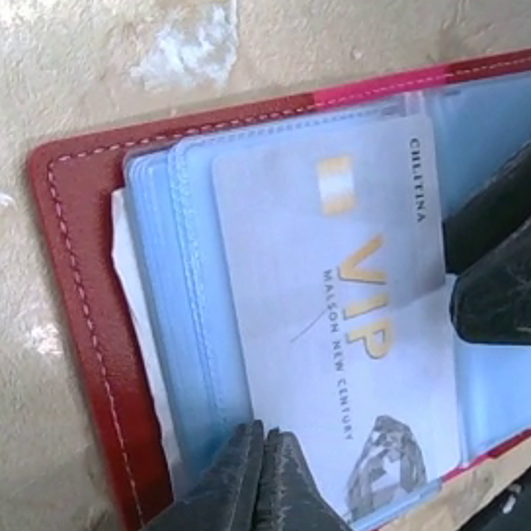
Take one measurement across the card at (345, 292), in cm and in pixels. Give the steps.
Physical size: about 8.4 cm
Endpoints: (319, 132), (381, 510)
Size in the image = sqrt((381 - 319)^2 + (510 - 132)^2) = 383 px
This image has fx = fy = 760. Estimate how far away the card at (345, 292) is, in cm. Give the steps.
Depth = focal length * physical size / size in the image = 760 * 8.4 / 383 = 16.7 cm
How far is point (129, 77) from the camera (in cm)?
13.5
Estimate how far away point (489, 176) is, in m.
0.18
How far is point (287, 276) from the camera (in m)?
0.15
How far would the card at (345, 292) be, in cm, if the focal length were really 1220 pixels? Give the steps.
Depth = focal length * physical size / size in the image = 1220 * 8.4 / 383 = 26.8 cm
